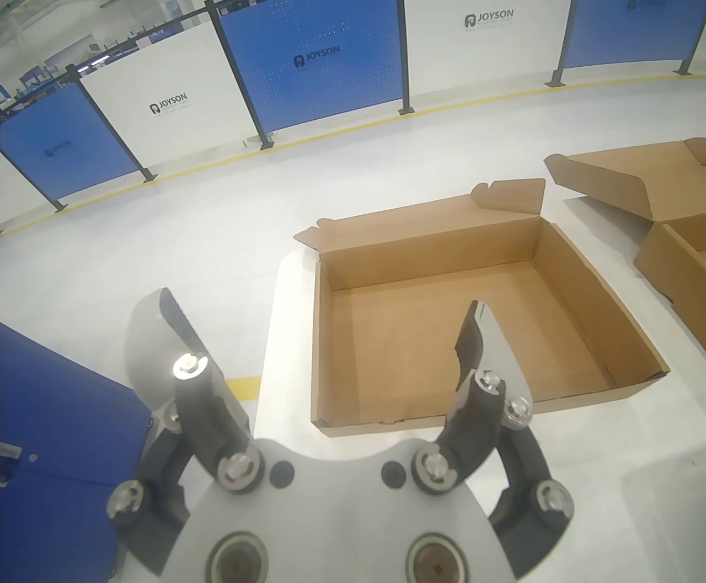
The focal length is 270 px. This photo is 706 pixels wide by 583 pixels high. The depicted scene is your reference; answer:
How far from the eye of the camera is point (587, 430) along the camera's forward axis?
242mm

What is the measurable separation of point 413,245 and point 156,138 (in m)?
3.545

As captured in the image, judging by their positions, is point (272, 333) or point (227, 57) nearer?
point (272, 333)

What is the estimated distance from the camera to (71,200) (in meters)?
3.252

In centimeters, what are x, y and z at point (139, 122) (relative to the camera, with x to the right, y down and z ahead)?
(-211.1, -175.6, 259.0)

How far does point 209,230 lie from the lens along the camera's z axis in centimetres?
203.1

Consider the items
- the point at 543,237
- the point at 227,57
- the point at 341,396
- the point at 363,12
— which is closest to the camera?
the point at 341,396

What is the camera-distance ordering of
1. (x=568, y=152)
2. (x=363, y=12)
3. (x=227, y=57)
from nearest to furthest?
(x=568, y=152), (x=363, y=12), (x=227, y=57)

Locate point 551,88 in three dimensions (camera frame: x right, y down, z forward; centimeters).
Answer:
(209.4, -201.9, 241.6)

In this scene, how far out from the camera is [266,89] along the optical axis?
8.147ft

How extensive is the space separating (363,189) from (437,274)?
1.675m

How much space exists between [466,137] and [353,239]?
224.0cm

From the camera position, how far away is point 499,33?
215.2 centimetres

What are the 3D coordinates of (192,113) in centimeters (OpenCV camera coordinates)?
(-152.1, -181.5, 258.3)

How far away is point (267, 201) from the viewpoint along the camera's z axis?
2120mm

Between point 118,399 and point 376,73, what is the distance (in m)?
3.095

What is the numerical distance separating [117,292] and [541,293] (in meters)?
2.361

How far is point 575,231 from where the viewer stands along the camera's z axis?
40.5 centimetres

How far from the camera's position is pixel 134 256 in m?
2.047

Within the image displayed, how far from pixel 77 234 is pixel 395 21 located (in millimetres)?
3660

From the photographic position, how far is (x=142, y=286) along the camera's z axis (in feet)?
5.816

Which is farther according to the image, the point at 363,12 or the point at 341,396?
the point at 363,12

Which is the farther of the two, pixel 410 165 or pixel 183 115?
pixel 183 115
